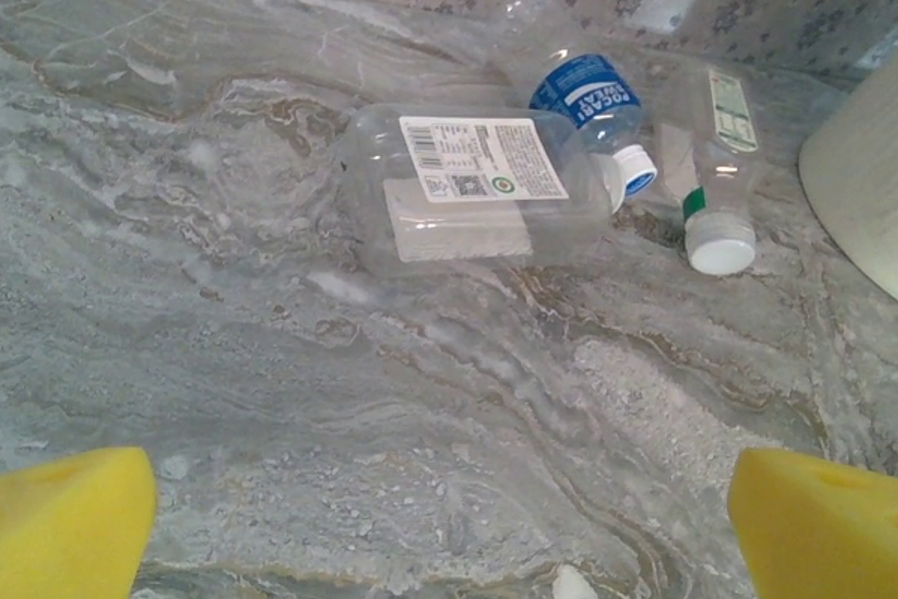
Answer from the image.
Operator: Are both of these false from the camera's view: 'the Pocari Sweat bottle at (542, 53) is left of the gripper' and 'the gripper is right of the Pocari Sweat bottle at (542, 53)'?
Robot: yes
Operator: Which edge of the image, right or left, is the gripper closer to than the Pocari Sweat bottle at (542, 53) is?
Robot: left
